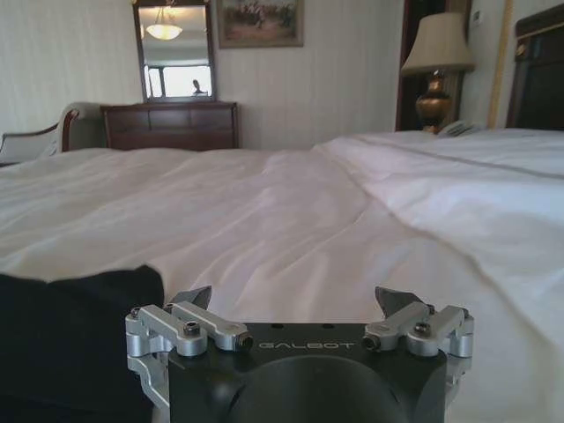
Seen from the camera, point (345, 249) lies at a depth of 386 mm.
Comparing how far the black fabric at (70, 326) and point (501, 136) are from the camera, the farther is point (501, 136).
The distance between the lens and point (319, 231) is 469 mm.
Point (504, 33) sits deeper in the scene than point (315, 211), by 1283 mm.
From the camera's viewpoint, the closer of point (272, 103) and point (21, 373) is point (21, 373).
